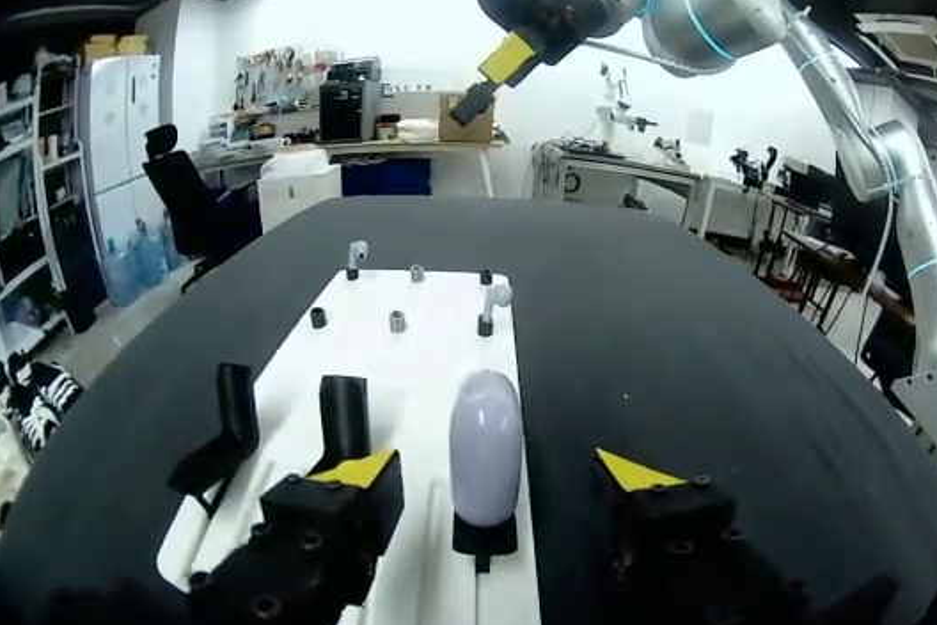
* **gripper opening for the pale earbud case:** 22 mm
* **the white board or the table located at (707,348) in front:** The white board
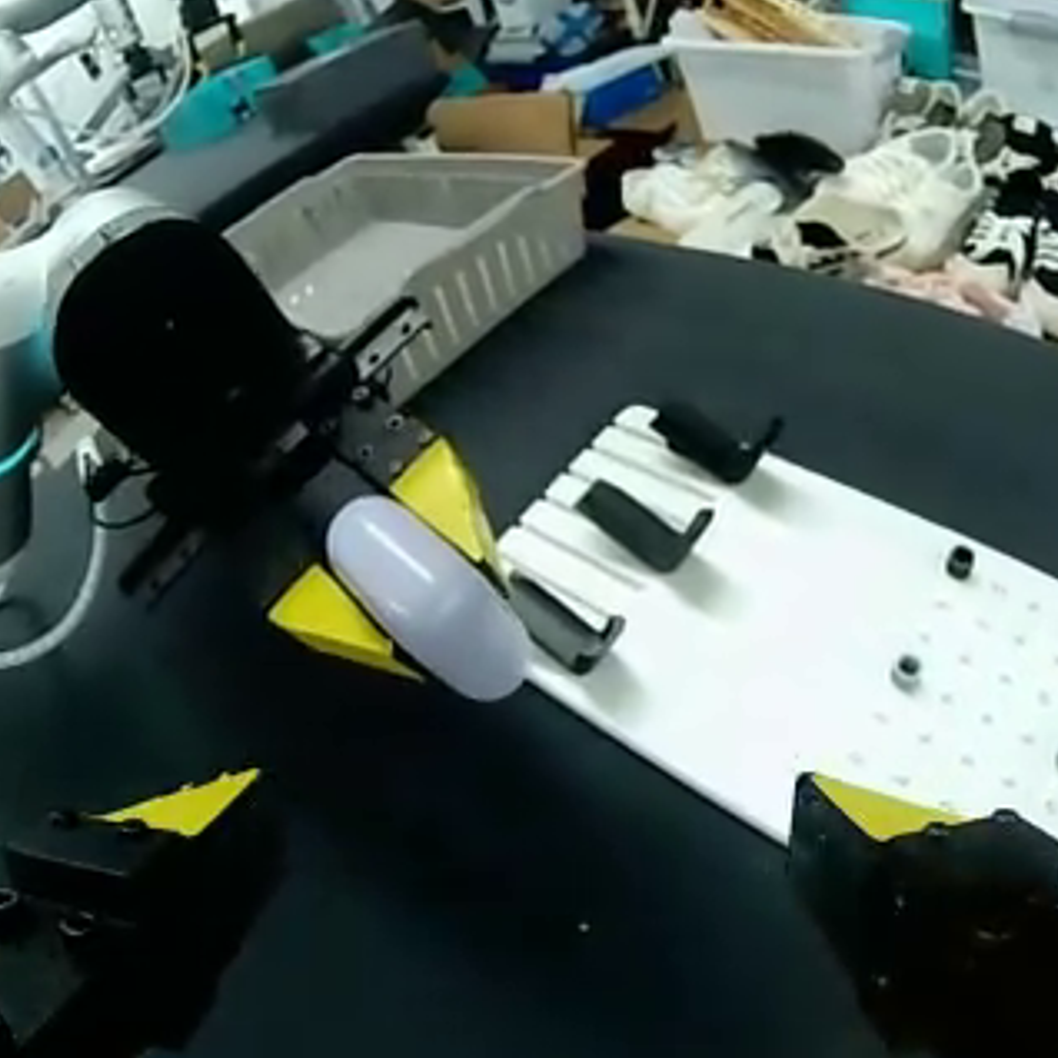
* **gripper opening for the case:** 23 mm
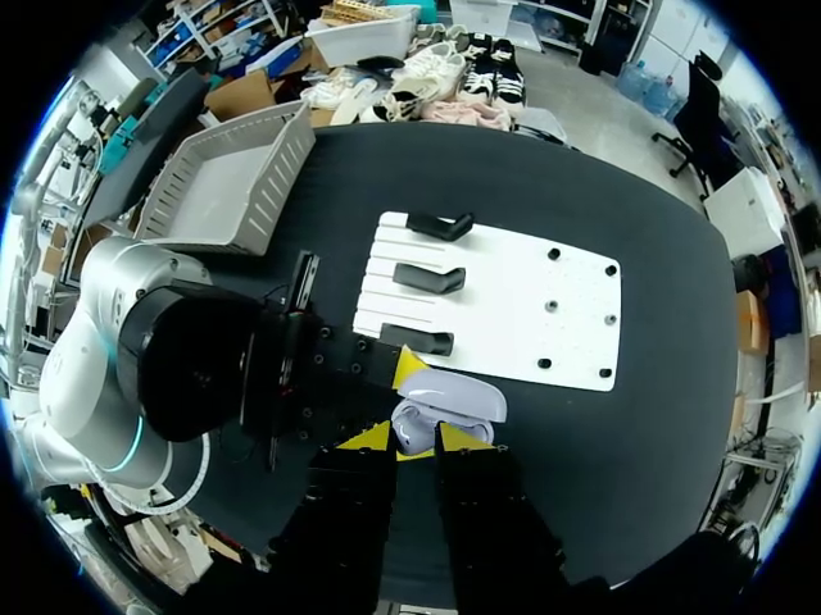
* **gripper opening for the raised lid:** 16 mm
